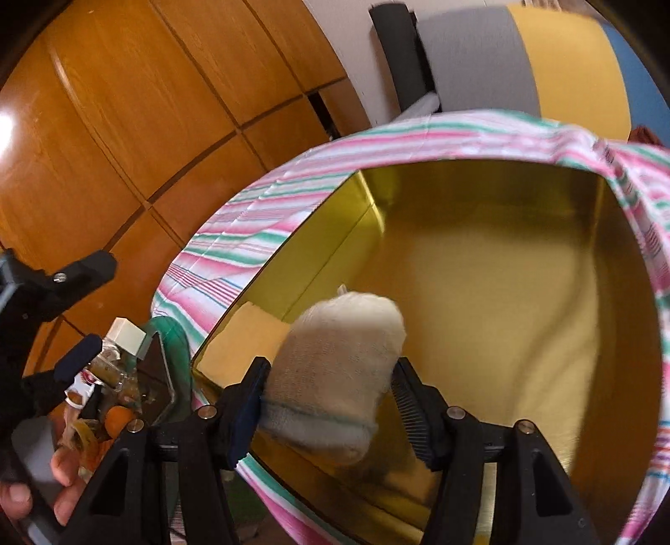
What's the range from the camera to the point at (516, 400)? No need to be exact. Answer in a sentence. The camera depth at the point at (516, 400) is 11 cm.
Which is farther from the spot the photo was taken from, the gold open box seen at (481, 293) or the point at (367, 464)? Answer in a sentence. Ranking the gold open box seen at (481, 293) and the point at (367, 464) by depth, the farther comes out as the gold open box seen at (481, 293).
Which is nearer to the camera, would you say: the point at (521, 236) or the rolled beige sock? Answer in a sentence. Comparing the point at (521, 236) with the rolled beige sock, the nearer to the camera is the rolled beige sock.
